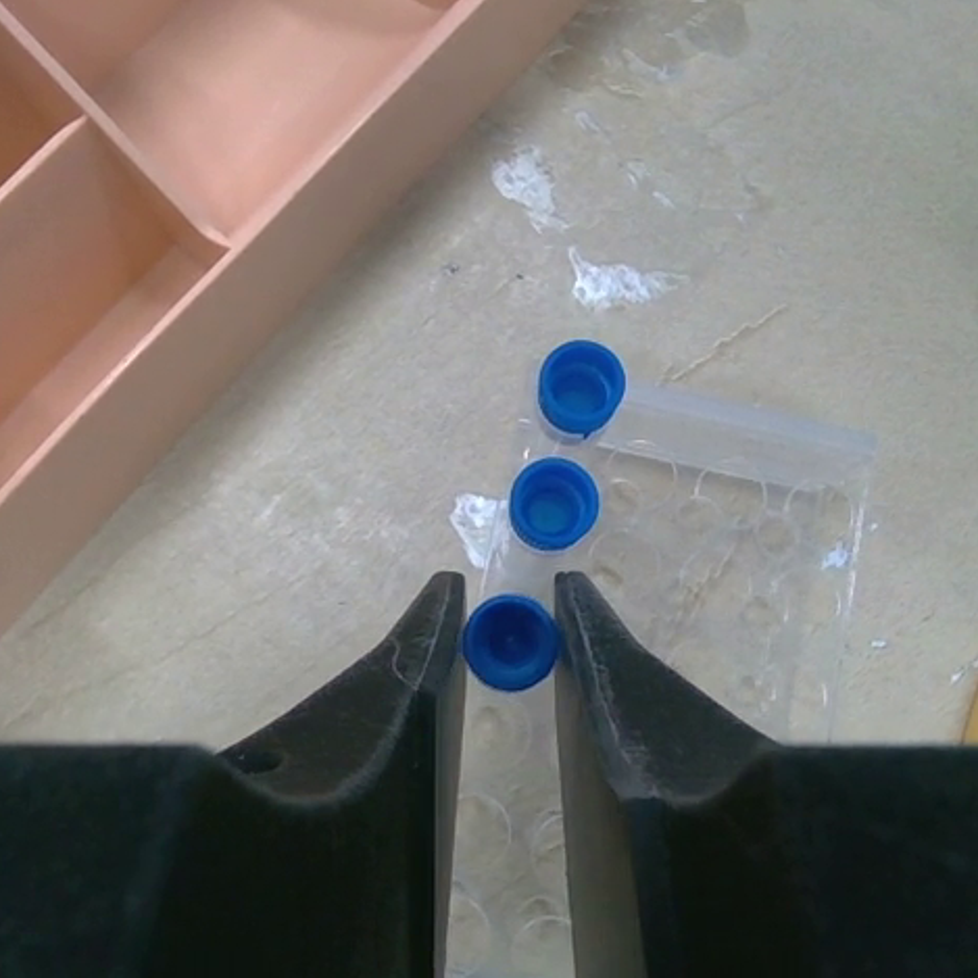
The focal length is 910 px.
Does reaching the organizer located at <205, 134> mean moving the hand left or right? Going by the photo, left.
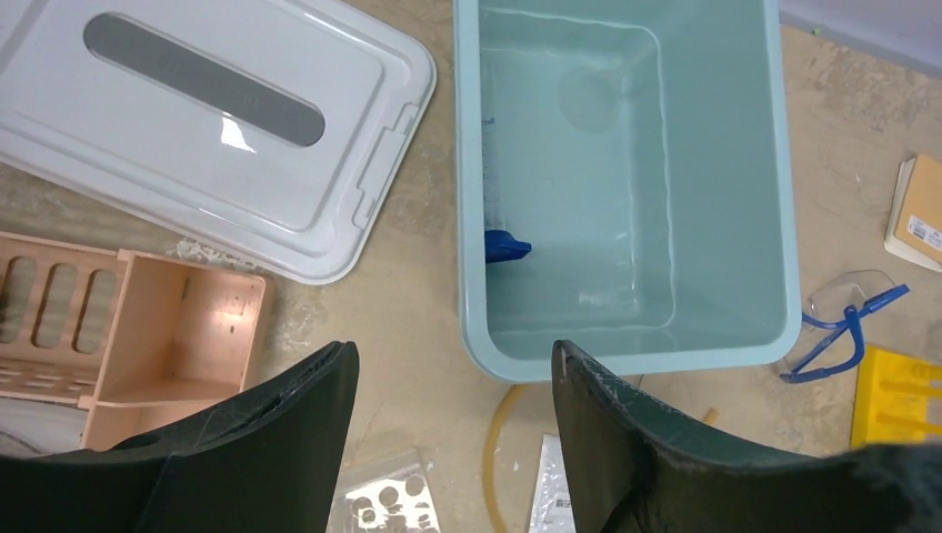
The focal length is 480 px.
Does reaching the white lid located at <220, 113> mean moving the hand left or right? Going by the photo, left.
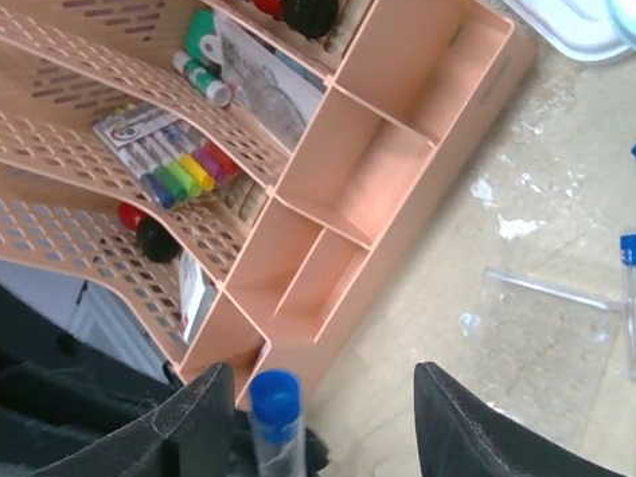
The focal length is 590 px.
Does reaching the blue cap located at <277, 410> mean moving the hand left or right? Going by the photo, left.
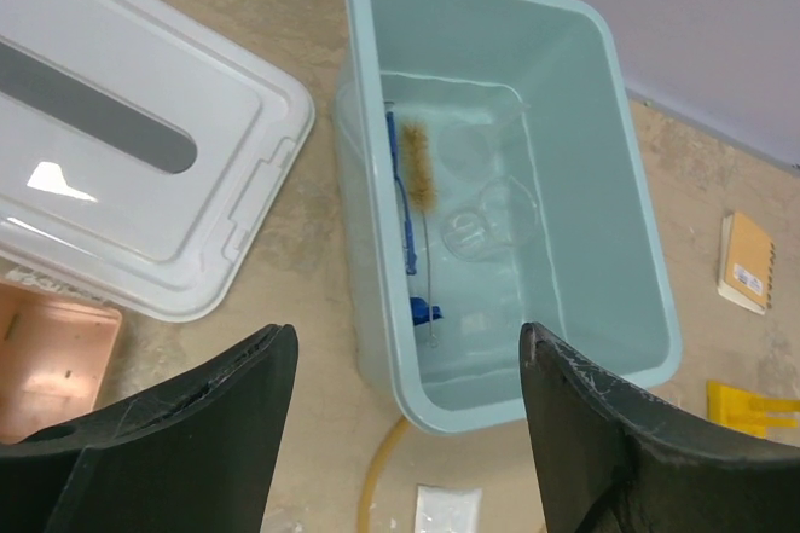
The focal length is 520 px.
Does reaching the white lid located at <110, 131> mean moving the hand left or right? Going by the photo, left.
